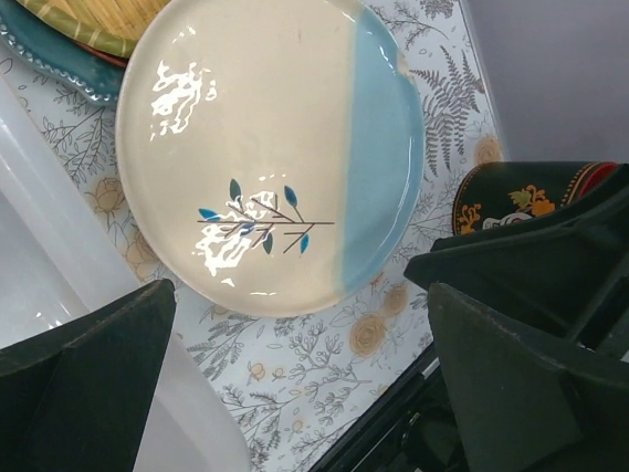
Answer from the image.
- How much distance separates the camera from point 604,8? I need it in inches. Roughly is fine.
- 14 in
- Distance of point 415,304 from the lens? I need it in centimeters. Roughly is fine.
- 41 cm
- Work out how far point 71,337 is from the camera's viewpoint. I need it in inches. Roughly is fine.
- 4 in
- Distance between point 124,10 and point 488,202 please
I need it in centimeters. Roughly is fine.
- 32 cm
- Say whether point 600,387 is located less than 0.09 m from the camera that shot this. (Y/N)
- Y
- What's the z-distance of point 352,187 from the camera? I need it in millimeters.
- 294 mm
